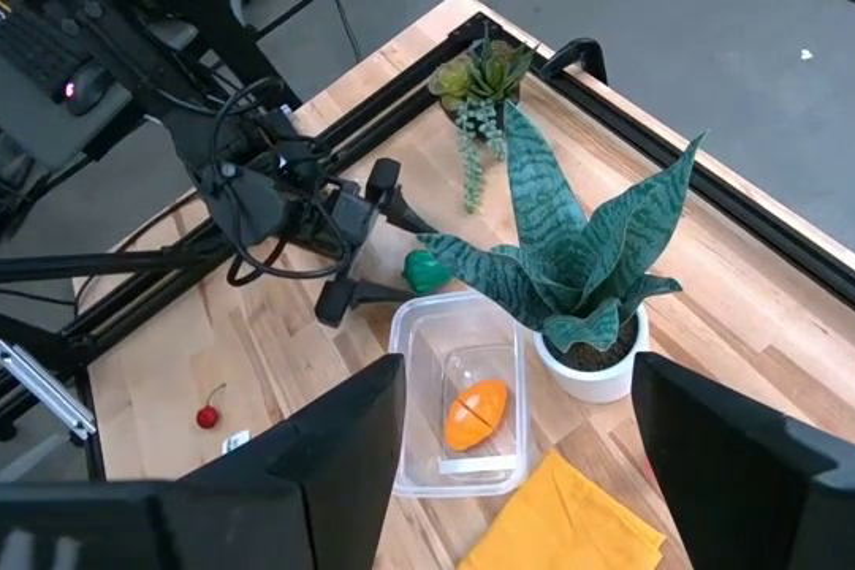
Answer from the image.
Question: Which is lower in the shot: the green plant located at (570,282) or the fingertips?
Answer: the fingertips

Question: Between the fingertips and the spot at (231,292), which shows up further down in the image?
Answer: the fingertips

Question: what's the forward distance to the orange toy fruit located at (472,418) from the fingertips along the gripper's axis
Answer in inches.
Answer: 12

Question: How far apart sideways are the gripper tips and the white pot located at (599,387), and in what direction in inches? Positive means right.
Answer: 4

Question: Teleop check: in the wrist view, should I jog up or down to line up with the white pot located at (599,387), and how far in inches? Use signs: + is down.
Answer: 7

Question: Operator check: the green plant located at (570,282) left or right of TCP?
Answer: right

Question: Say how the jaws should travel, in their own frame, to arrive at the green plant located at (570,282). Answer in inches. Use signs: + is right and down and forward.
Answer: 2, 3, 10

